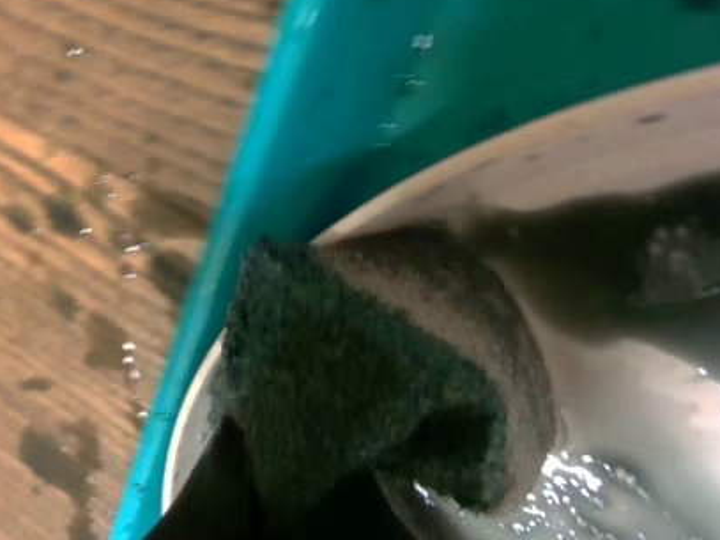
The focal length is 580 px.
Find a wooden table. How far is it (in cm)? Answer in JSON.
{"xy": [13, 169], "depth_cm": 11.8}
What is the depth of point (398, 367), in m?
0.068
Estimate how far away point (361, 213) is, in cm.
7.8
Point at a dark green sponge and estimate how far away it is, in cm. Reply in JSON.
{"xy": [367, 367], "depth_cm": 6.8}
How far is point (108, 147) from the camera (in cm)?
10.7
